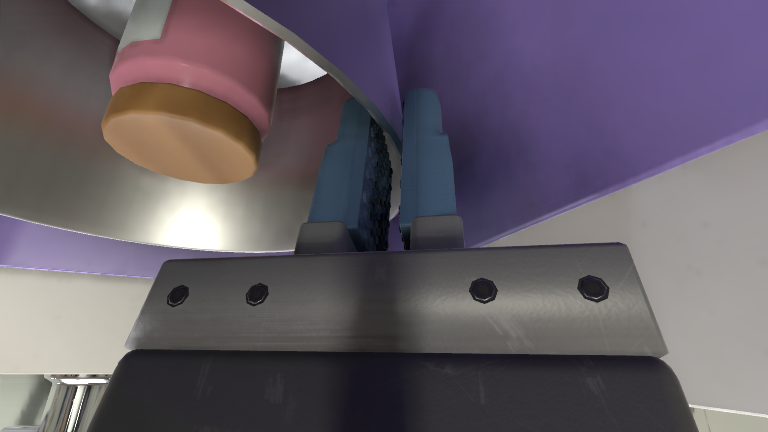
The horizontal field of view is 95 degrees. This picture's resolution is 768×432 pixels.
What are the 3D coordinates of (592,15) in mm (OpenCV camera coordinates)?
(62, -59, 105)

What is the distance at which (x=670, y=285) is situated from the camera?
0.492ft

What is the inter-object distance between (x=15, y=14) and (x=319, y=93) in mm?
156

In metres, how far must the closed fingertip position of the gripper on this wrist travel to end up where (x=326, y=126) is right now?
0.121

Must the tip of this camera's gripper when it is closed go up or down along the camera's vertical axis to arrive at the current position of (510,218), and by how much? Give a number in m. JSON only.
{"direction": "down", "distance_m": 0.030}

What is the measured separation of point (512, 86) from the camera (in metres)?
0.136

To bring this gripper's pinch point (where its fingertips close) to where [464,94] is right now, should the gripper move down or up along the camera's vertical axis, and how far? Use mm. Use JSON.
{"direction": "up", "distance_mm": 29}

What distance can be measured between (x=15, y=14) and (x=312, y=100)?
0.501ft

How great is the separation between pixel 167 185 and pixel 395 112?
190 mm

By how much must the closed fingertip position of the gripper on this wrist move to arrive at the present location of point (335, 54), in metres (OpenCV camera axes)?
(-0.016, -0.008, -0.047)

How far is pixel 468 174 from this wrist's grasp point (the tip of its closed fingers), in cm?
4.6

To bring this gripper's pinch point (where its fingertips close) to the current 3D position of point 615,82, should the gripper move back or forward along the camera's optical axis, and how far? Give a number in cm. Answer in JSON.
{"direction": "back", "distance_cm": 3.2}

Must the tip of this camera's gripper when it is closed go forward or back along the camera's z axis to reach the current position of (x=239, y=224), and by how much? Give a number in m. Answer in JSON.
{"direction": "forward", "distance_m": 0.111}

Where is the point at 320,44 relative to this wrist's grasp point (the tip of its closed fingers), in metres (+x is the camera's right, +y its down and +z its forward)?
(-0.019, -0.009, -0.050)

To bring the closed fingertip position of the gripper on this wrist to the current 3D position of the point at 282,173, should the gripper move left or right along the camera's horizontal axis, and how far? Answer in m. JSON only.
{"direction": "left", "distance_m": 0.075}

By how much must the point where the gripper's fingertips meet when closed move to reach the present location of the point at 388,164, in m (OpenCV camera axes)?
(-0.003, 0.010, 0.004)

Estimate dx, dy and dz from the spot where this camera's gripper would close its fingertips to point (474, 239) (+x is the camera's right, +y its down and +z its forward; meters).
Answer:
(0.033, 0.039, 0.022)

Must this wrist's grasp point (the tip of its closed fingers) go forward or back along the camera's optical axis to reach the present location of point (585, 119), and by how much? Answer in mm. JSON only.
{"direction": "back", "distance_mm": 24}

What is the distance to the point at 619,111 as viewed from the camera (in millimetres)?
94

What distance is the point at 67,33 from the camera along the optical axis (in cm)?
19.9
